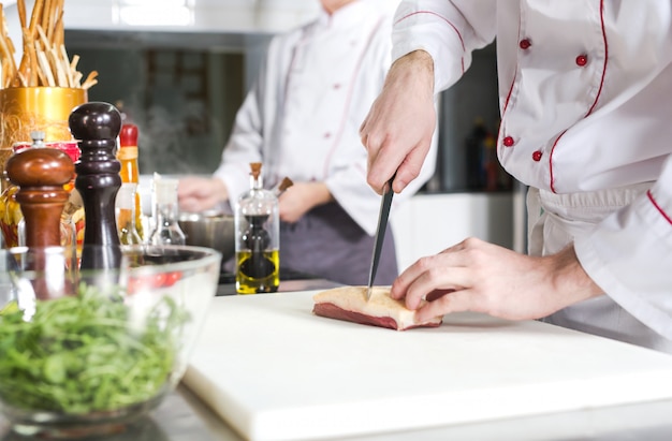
(1) What's the camera's distance to the black pepper grinder at <98, 181>?
[A] 1.47 m [B] 2.66 m
Solution: [A]
(2) What's the camera's distance to the glass oil bottle at <257, 238>?
[A] 1.99 m [B] 1.37 m
Solution: [A]
(3) What's the camera's distance to the red-capped bottle at <131, 166>?
[A] 1.84 m [B] 2.70 m
Solution: [A]
(4) What's the camera's distance to the knife at <380, 233>?
[A] 0.63 m [B] 1.70 m [C] 0.38 m [D] 1.04 m
Solution: [B]
(5) What's the camera's distance to the raw meat?
[A] 1.58 m [B] 0.22 m [C] 0.43 m [D] 0.82 m
Solution: [A]
(6) What's the camera's distance to point <260, 279>?
[A] 3.45 m [B] 10.71 m [C] 1.96 m [D] 6.08 m
Solution: [C]
